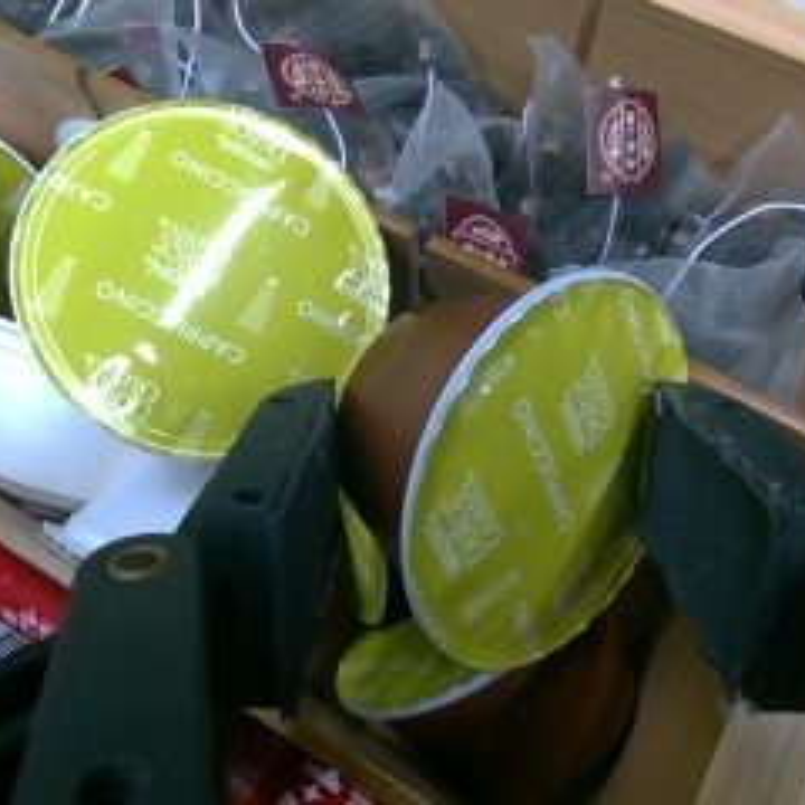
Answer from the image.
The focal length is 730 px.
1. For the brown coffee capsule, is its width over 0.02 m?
Yep.
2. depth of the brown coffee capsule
Depth: 0.085 m.
